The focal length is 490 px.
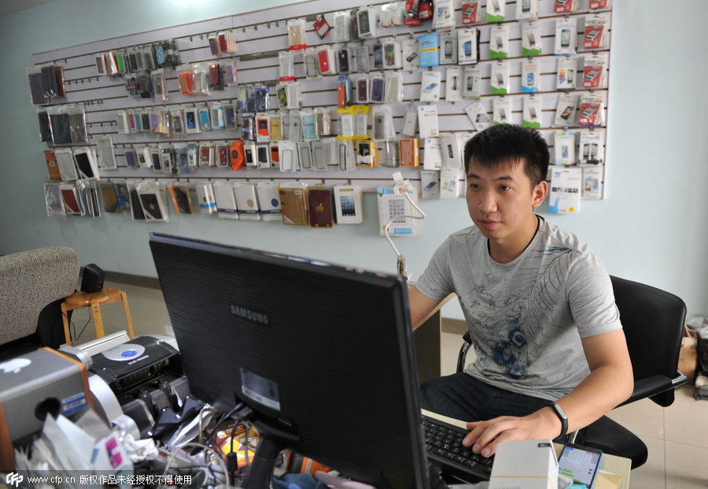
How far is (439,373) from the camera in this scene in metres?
2.49

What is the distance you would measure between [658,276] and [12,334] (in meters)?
3.71

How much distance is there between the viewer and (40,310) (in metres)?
2.80

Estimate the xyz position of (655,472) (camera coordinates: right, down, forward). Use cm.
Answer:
(131, 99, 212)

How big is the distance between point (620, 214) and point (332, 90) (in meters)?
2.11

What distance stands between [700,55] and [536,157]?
1846mm

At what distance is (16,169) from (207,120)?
324 cm

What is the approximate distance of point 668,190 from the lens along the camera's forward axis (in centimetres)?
277

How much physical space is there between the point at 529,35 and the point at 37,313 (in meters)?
3.28

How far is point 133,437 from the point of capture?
40.4 inches

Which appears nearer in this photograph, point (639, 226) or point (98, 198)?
point (639, 226)

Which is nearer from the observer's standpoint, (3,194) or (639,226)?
(639,226)

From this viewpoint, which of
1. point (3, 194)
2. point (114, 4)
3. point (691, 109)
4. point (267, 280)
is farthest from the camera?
point (3, 194)

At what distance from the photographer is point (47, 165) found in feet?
17.5

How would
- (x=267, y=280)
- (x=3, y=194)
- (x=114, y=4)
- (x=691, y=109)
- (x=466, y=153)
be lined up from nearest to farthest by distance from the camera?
(x=267, y=280)
(x=466, y=153)
(x=691, y=109)
(x=114, y=4)
(x=3, y=194)

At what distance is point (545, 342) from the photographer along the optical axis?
4.86 ft

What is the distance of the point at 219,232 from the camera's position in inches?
178

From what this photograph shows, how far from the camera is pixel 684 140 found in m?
2.69

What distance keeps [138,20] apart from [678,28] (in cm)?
422

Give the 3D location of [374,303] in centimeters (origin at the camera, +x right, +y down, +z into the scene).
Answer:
(3, 7, 61)

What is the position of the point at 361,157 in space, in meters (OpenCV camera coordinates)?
(0.05, -0.62, 3.52)

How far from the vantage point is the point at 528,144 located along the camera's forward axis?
145 cm

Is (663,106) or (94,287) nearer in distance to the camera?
(663,106)
